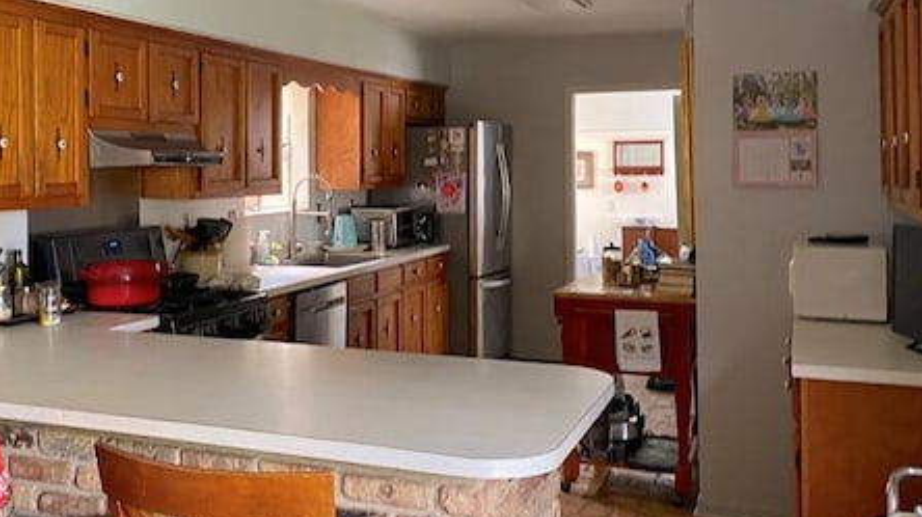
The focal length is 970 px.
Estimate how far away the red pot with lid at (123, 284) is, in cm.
373.9
